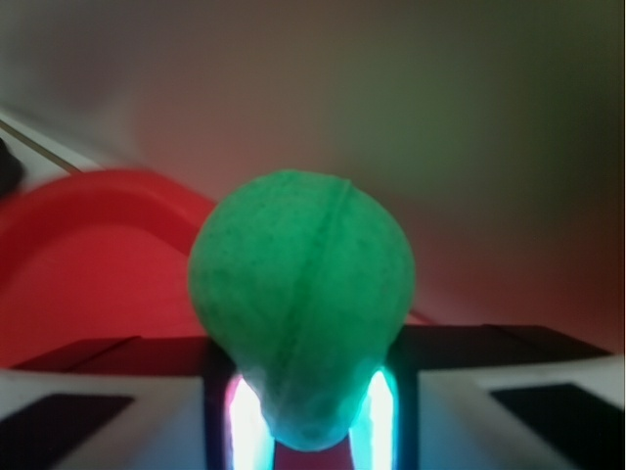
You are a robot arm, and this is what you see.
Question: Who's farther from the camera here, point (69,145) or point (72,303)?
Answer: point (69,145)

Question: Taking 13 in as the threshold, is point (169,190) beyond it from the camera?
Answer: no

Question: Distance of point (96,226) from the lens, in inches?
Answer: 5.4 in

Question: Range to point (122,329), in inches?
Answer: 4.8 in

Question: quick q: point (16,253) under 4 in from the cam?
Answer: no

